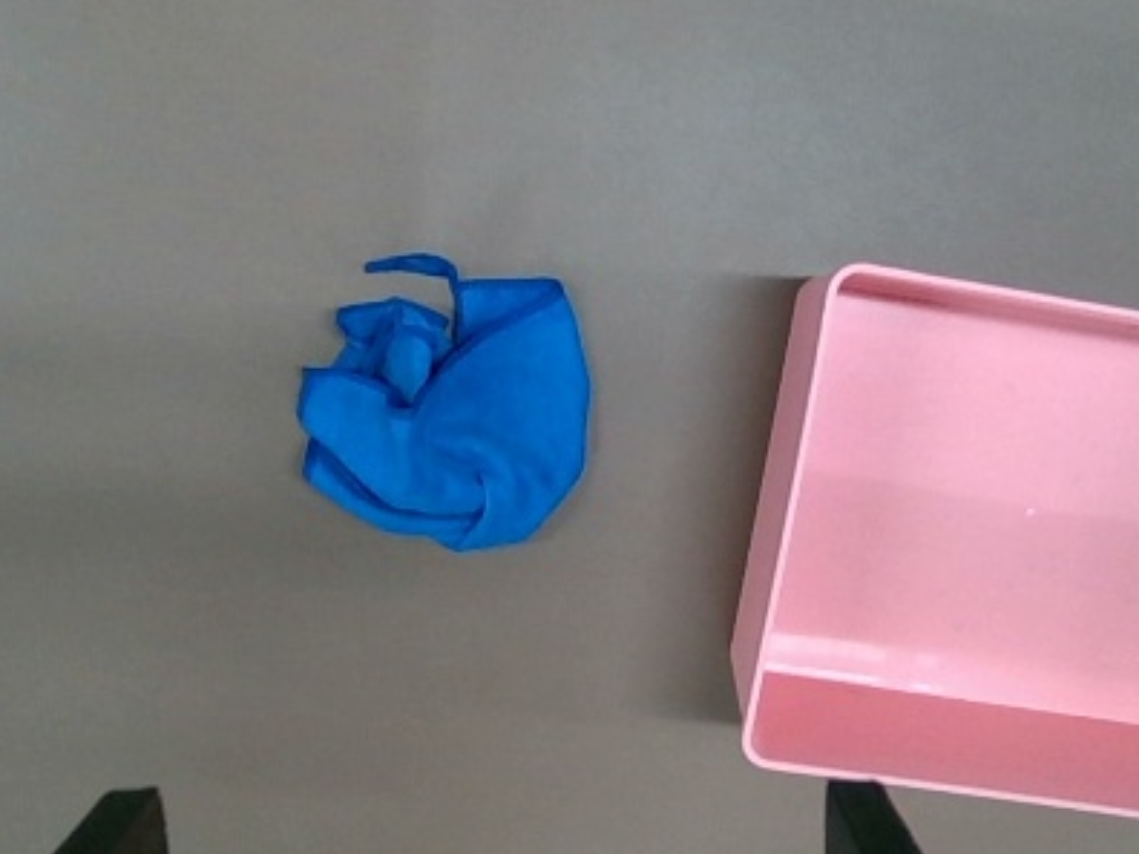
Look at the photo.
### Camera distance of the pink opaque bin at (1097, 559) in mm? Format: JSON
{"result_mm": 618}

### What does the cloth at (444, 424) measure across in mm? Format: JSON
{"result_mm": 152}

